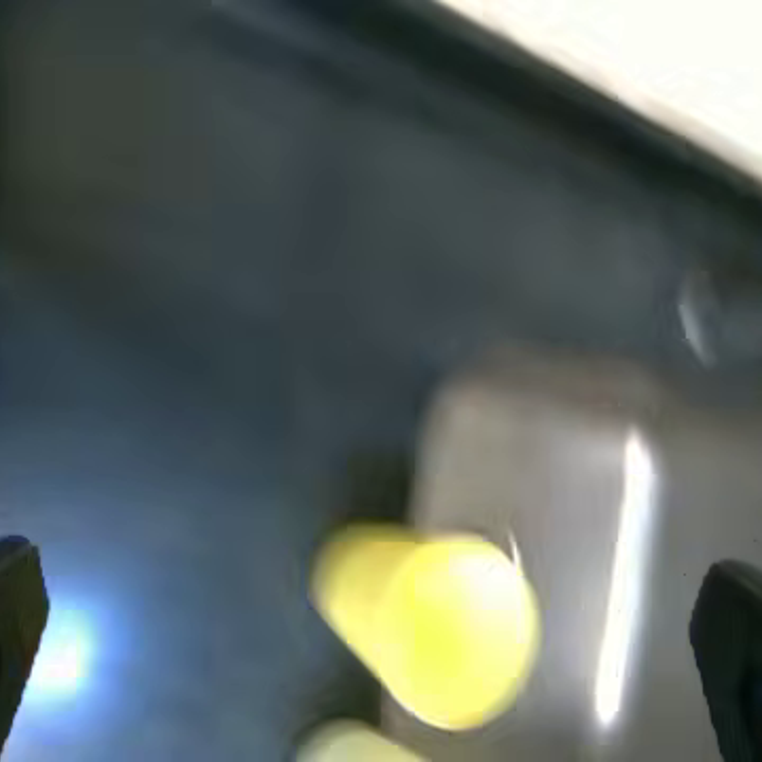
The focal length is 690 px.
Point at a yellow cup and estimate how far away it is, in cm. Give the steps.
Location: (424, 602)
Endpoints: (373, 670), (496, 547)
Size in the image = √((496 - 373)² + (670 - 547)²) = 174 px
True size ≈ 7.4 cm
Depth = focal length × true size / size in the image = 690 × 7.4 / 174 = 29.3 cm
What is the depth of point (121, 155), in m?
0.304
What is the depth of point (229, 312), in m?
0.329
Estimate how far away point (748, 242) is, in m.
0.532
